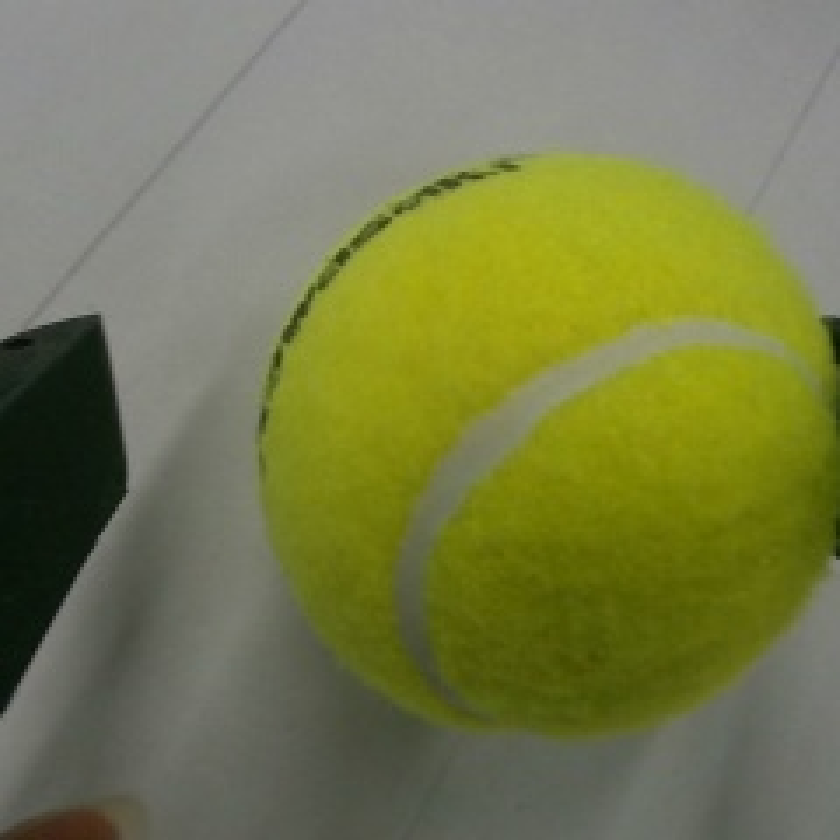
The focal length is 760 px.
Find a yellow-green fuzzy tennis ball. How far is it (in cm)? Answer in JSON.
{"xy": [551, 446], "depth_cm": 6.2}
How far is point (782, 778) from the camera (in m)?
0.122
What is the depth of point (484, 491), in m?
0.063
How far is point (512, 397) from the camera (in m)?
0.063
